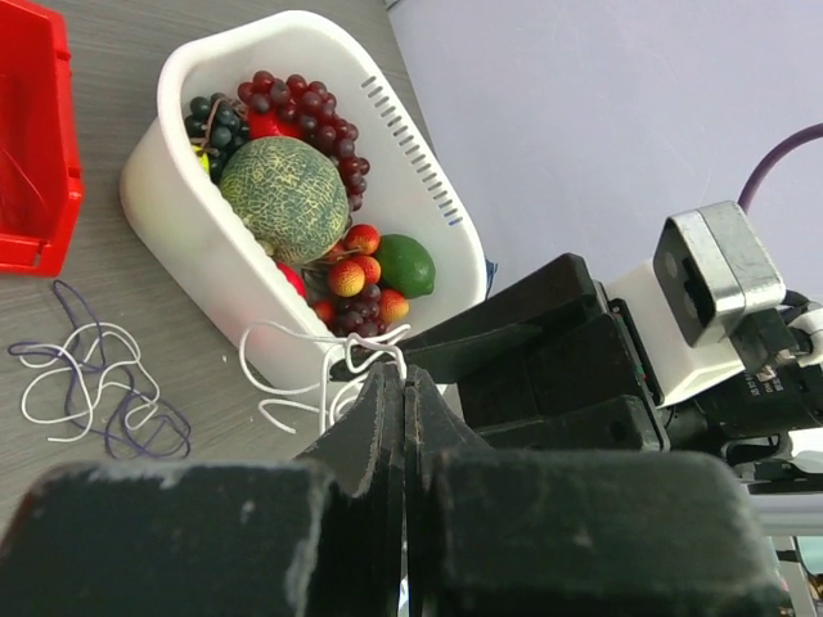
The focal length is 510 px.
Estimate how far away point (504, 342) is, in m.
0.230
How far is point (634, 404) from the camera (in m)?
0.185
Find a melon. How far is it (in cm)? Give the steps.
Pixel: (284, 189)
Opposite edges: (244, 144), (332, 244)
Apparent span = sqrt((332 - 244)^2 + (244 - 144)^2) = 133 px
Actual span: about 11.6 cm
Distance = focal length * actual span / apparent span = 510 * 11.6 / 133 = 44.5 cm
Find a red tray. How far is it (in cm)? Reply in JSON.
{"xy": [41, 176], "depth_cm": 35.0}
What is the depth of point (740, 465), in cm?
29.2
